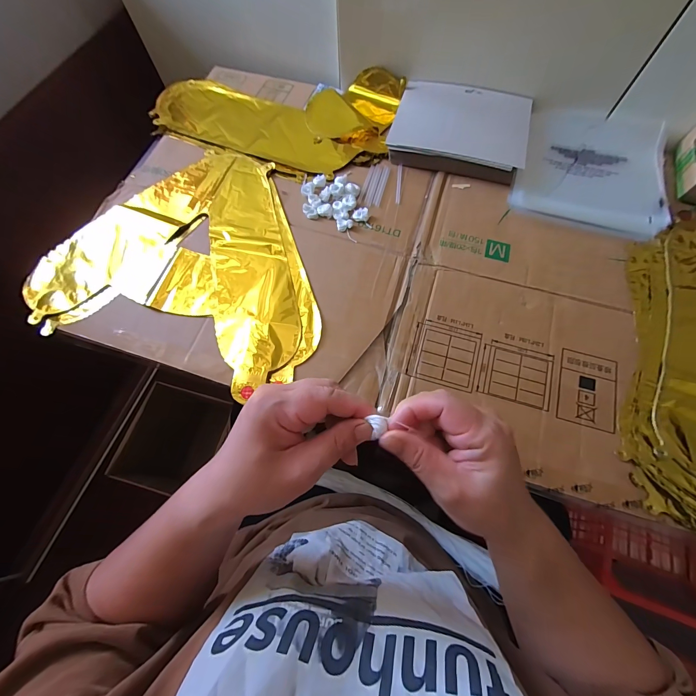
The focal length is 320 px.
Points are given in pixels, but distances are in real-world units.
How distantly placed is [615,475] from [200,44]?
3.842 feet

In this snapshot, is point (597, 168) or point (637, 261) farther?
point (597, 168)

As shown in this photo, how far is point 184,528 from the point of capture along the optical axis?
21.6 centimetres

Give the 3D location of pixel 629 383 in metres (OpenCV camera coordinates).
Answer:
(0.341, 0.044, 0.391)

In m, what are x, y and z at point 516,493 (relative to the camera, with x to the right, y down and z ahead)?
(0.107, 0.092, 0.205)

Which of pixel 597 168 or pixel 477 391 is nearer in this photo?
pixel 477 391

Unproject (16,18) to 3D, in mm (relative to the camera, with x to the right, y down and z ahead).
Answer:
(-705, -701, 689)

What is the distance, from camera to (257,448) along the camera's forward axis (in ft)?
0.638

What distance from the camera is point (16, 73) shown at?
724 mm

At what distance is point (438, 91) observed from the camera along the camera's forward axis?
0.559 metres

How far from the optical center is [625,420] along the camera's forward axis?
14.93 inches

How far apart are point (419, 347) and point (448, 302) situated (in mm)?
77

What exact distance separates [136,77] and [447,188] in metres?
0.809

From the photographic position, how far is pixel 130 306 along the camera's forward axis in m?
0.443

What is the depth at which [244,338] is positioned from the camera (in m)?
0.415

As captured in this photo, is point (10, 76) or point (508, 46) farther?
point (10, 76)

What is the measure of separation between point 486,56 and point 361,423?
715 mm

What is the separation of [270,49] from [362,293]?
0.809m

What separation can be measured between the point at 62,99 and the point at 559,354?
106.5cm

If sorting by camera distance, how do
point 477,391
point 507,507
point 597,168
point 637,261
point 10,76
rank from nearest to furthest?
point 507,507
point 477,391
point 637,261
point 597,168
point 10,76

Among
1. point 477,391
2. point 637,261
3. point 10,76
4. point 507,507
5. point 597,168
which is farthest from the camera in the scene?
point 10,76

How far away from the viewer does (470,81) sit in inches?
23.77

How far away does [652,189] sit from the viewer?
1.625 ft
